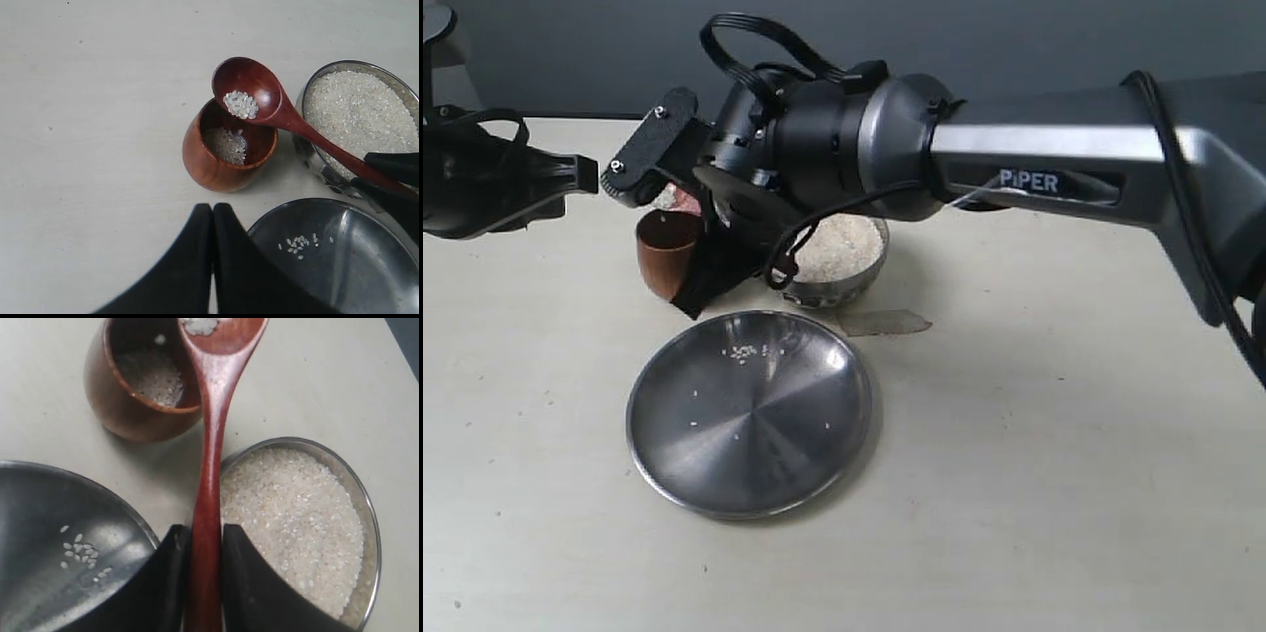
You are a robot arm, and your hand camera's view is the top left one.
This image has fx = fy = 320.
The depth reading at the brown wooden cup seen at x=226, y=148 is 0.301 meters.
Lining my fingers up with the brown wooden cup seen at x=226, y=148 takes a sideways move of 0.015 meters to the right.
